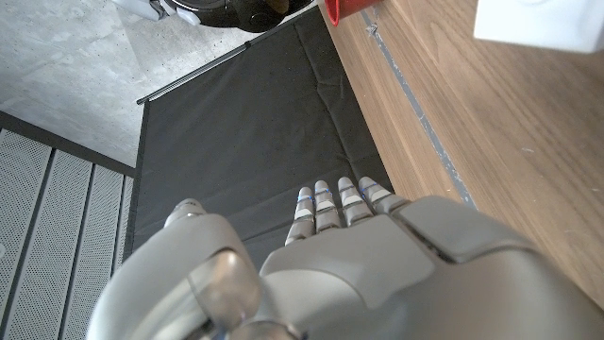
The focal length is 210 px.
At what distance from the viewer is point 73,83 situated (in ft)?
3.259

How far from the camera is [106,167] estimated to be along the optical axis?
1.407 metres

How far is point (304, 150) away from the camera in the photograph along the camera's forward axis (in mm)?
650

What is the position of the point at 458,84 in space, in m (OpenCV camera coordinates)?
(0.166, -0.086, 0.216)

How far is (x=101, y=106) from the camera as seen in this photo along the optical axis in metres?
1.113

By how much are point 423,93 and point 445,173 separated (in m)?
0.104

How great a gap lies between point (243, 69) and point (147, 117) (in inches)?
19.25

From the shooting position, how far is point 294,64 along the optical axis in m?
0.806

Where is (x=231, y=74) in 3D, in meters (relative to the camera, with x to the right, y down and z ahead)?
(-0.282, -0.400, 0.900)

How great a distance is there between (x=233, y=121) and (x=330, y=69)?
1.292 feet

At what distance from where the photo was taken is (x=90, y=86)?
101.9 cm

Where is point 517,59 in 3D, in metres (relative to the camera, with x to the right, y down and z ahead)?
(0.159, -0.077, 0.152)

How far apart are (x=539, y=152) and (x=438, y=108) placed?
0.397 ft

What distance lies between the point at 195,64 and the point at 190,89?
15.0 cm

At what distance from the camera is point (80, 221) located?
1198 millimetres

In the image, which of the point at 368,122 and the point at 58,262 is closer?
the point at 368,122

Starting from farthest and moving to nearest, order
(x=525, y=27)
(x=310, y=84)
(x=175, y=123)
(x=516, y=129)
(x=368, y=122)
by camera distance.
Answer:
1. (x=175, y=123)
2. (x=310, y=84)
3. (x=368, y=122)
4. (x=516, y=129)
5. (x=525, y=27)

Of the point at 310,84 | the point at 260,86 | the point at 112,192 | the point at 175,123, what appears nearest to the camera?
the point at 310,84

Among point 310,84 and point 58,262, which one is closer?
point 310,84

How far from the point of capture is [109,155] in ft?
4.673

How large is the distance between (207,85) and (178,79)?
20.2 cm

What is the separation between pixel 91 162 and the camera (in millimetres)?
1339

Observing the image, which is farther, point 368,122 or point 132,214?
point 132,214
